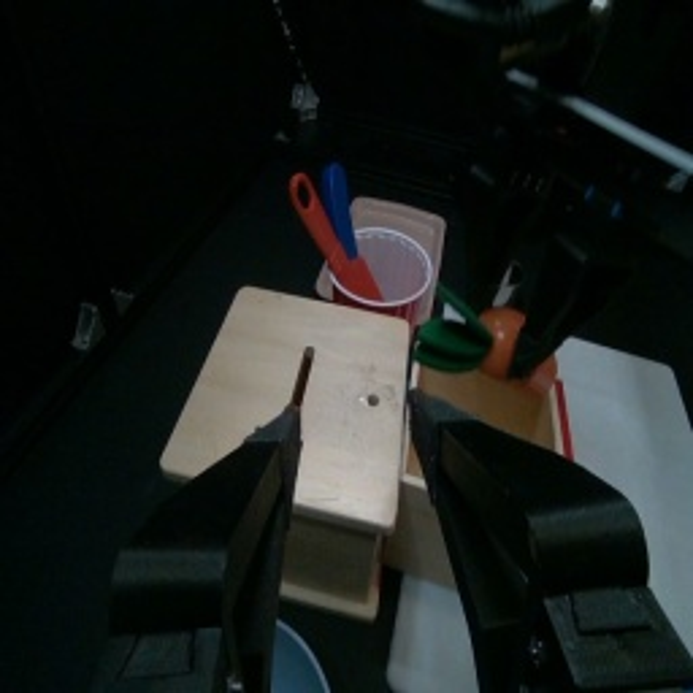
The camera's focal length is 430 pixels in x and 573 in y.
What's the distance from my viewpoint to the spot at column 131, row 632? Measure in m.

In camera coordinates, the spot at column 131, row 632 has a depth of 0.058m.

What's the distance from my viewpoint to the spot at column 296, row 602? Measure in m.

In camera coordinates, the spot at column 296, row 602 has a depth of 0.309m.

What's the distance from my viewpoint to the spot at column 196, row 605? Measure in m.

In camera coordinates, the spot at column 196, row 605 has a depth of 0.058m.

